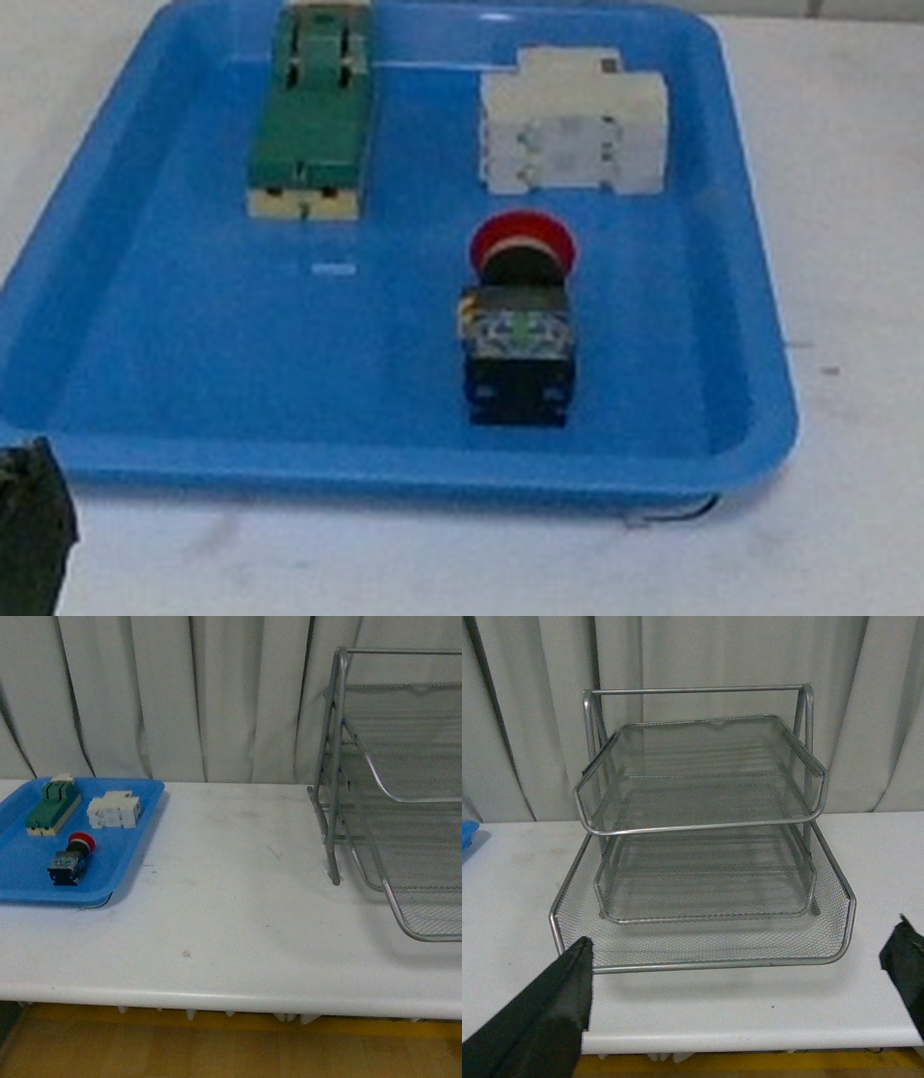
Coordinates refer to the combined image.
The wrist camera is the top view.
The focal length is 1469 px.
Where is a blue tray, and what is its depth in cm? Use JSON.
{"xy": [214, 350], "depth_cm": 52.5}
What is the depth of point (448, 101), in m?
0.692
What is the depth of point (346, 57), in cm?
63.7
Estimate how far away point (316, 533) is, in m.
0.453
